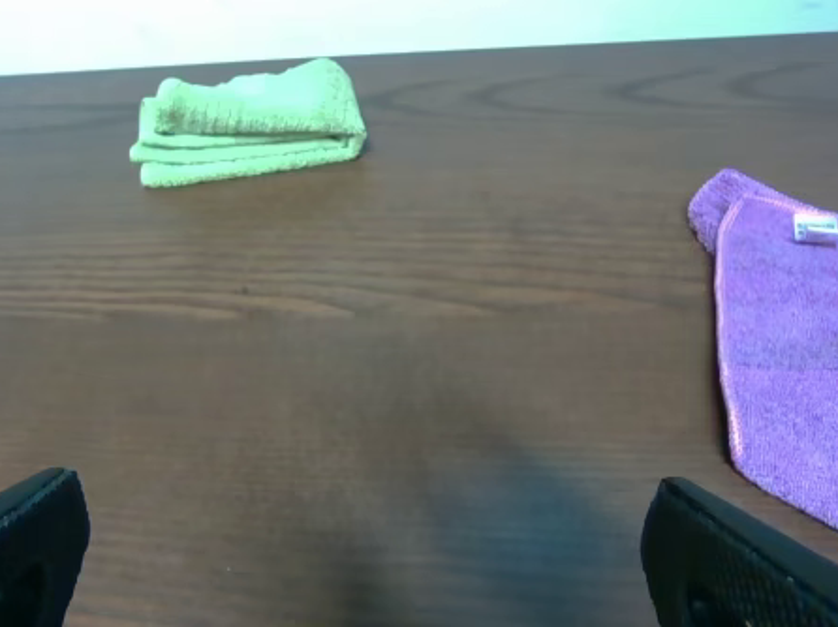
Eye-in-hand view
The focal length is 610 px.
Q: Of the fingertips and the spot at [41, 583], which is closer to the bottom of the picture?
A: The spot at [41, 583]
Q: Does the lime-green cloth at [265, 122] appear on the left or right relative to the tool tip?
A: Left
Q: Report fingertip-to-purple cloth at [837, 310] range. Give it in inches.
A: 12.4 inches
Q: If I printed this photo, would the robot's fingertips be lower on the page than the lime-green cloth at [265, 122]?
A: Yes
